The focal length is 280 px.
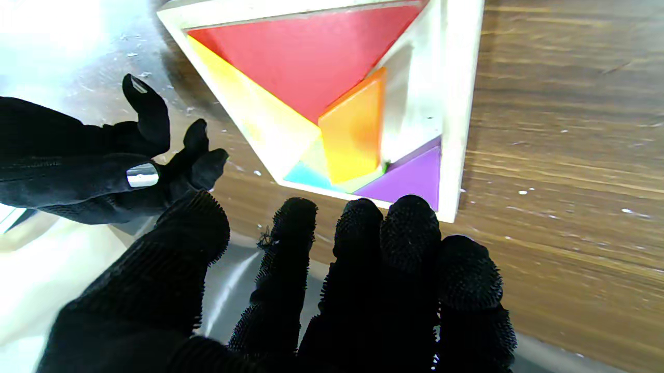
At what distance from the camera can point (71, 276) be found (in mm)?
828

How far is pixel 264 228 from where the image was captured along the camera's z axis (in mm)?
516

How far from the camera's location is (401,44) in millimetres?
115

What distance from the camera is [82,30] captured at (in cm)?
21.7

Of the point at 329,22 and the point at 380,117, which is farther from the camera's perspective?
the point at 380,117

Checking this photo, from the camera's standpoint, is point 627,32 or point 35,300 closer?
point 627,32

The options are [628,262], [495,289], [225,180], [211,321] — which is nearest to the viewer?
[495,289]

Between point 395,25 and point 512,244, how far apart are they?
0.602 feet

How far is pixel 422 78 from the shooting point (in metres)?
0.124

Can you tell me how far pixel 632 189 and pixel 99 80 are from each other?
16.30 inches

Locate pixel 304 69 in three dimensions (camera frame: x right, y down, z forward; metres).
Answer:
(-0.010, -0.065, 0.143)

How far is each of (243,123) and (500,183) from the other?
17.6 centimetres

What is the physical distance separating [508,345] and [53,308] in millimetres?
1110

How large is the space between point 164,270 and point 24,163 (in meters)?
0.150

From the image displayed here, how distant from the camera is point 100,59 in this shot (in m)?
0.244

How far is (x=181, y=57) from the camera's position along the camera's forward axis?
0.194 meters

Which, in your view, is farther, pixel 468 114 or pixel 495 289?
pixel 468 114

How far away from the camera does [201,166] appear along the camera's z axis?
0.199 m

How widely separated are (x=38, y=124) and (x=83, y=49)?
118mm

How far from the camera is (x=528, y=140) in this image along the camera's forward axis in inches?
5.29

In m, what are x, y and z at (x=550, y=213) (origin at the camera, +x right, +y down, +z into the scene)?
(0.134, 0.009, 0.167)

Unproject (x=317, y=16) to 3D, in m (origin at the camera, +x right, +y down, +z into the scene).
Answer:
(-0.003, -0.075, 0.117)

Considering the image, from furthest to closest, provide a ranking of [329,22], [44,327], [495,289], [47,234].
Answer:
[47,234]
[44,327]
[329,22]
[495,289]
